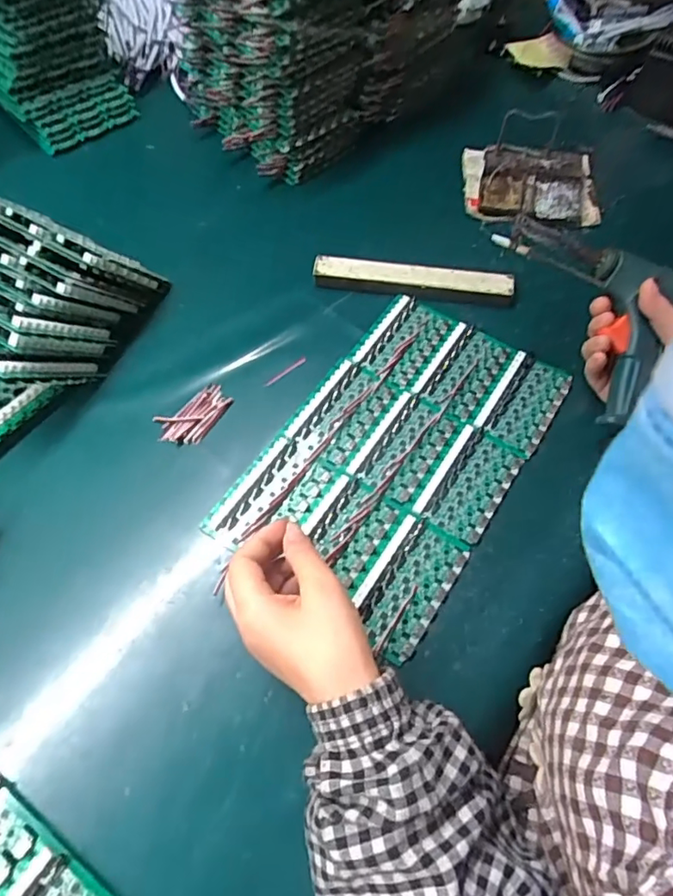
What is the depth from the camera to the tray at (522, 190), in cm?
63.6
